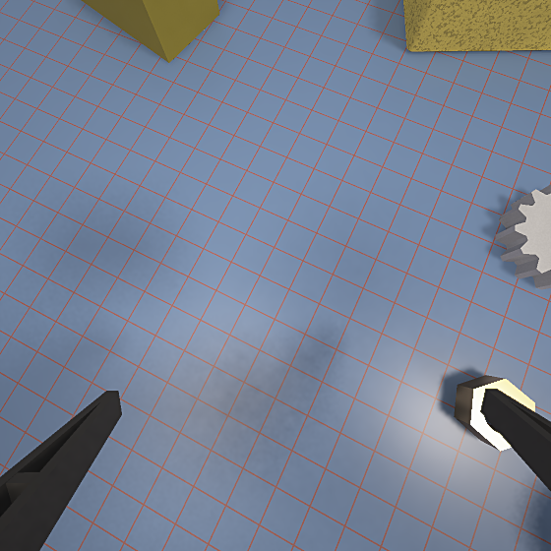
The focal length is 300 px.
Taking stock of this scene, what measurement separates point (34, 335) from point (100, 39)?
0.187 meters

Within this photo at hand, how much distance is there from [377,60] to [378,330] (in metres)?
0.162

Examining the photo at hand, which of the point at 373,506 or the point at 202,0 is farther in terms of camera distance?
the point at 202,0

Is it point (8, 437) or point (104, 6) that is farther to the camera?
point (104, 6)

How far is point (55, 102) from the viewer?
7.34 inches

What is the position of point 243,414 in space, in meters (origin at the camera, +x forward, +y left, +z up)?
(0.146, 0.015, -0.067)

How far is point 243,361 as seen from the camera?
0.495 feet

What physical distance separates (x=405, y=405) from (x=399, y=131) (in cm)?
14.8

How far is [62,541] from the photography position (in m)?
0.138

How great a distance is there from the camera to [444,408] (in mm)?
143

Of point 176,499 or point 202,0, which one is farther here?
point 202,0

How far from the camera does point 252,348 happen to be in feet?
0.499

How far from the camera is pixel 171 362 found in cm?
15.2

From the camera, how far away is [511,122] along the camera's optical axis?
17.2 centimetres

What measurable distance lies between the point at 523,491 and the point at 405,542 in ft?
0.189

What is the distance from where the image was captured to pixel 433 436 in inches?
5.55

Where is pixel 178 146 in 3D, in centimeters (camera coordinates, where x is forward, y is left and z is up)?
(17.7, 5.7, 7.6)

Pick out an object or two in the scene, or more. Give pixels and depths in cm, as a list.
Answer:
- nut (472, 402): 13.1 cm
